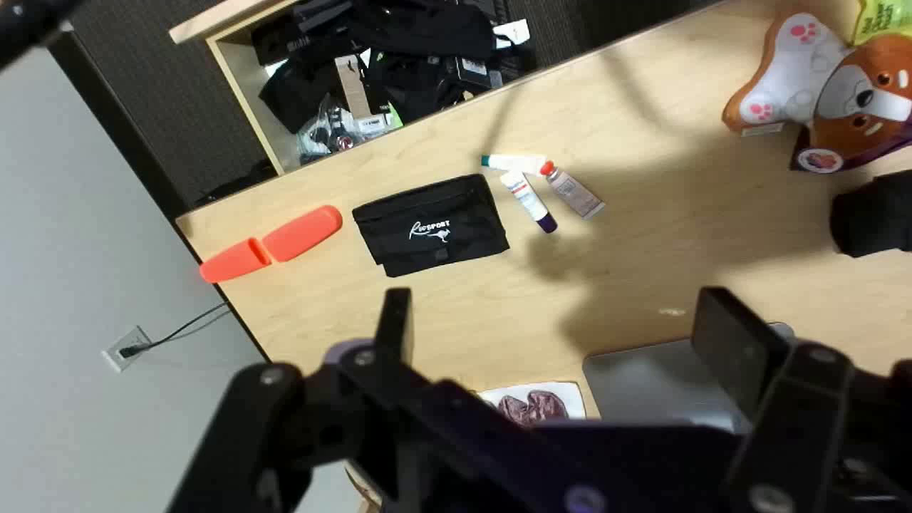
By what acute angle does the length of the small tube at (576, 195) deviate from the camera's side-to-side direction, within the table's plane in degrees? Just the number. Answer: 45
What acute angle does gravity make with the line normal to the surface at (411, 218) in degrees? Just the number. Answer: 9
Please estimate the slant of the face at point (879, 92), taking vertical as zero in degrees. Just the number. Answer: 61
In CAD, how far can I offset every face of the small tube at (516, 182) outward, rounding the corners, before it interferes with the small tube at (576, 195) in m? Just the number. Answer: 0.018
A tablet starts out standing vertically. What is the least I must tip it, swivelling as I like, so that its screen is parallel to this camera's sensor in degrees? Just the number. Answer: 58
